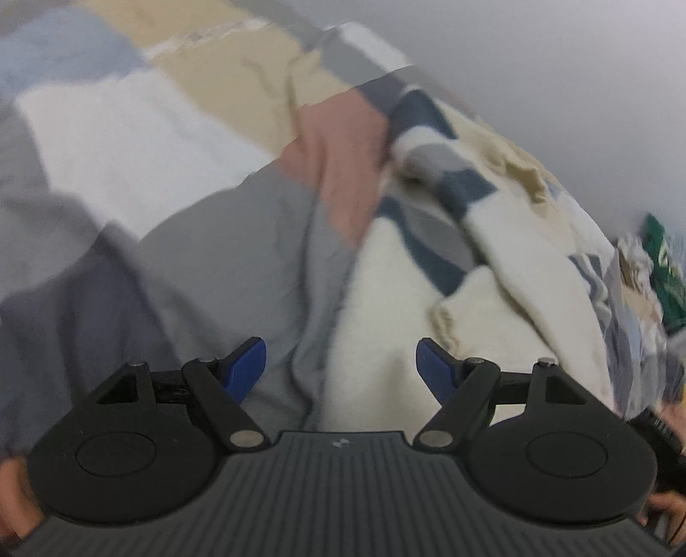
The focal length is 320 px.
**Question:** If I'm looking through this camera, how far away is pixel (326,119)? Measure in meters.
**Answer:** 0.315

**Question:** Of pixel (89,209) and pixel (443,470), which one is farther from the camera?
**Answer:** pixel (89,209)

**Question:** Pixel (326,119) from pixel (443,470), distance? Measure in meters.
**Answer:** 0.333

